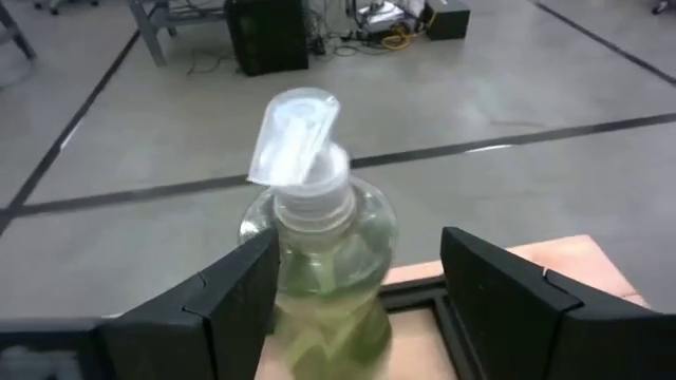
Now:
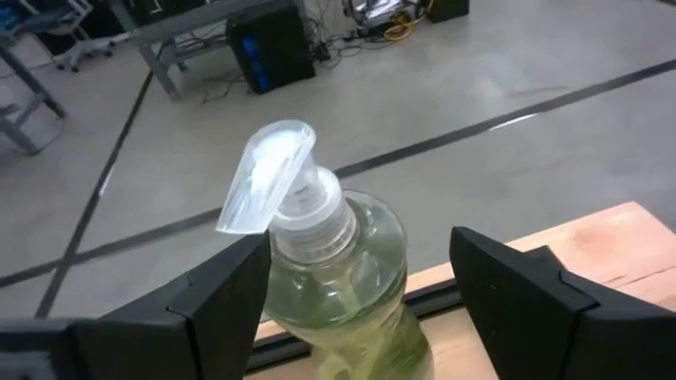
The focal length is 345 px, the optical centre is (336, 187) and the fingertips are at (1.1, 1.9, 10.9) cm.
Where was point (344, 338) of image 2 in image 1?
[320, 313]
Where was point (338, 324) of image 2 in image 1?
[317, 297]
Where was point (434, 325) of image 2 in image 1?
[398, 320]
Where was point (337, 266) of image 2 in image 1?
[326, 241]
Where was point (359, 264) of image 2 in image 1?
[348, 244]
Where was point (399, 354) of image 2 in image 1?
[366, 336]
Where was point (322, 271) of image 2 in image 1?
[311, 243]
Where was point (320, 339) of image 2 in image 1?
[298, 309]
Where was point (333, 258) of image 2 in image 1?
[325, 232]
